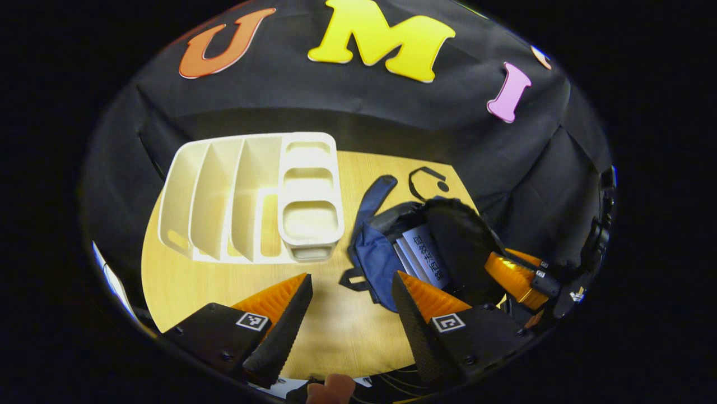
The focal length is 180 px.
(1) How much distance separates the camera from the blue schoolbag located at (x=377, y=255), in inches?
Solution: About 13.5 in.
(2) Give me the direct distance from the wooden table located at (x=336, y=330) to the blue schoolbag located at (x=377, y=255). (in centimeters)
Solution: Best guess: 19.3 cm.
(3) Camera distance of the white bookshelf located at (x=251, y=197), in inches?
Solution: Estimated at 14.0 in.
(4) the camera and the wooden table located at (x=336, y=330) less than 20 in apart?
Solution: Yes.
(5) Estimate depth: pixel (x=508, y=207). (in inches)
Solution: Roughly 22.1 in from the viewpoint.
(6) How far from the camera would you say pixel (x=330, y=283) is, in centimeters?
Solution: Roughly 30.7 cm from the viewpoint.
